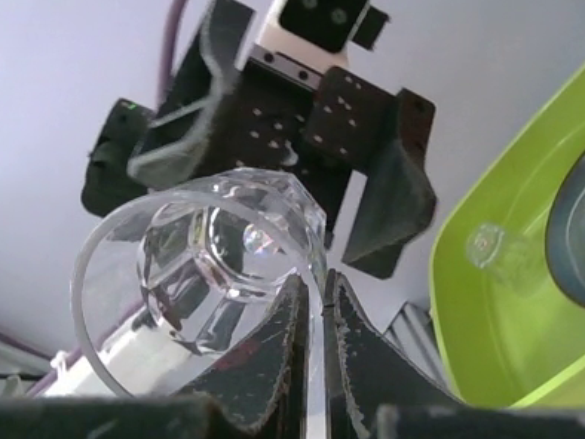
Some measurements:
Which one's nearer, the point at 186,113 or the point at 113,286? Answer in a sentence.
The point at 113,286 is closer.
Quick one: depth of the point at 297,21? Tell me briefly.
Roughly 31.1 cm.
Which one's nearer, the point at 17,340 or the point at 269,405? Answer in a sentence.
It looks like the point at 269,405 is nearer.
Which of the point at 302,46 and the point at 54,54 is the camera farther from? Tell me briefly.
Farther: the point at 54,54
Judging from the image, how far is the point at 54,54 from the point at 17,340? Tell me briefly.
Around 37.2 cm, point to point.
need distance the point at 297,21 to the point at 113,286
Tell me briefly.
Looks like 20.0 cm.
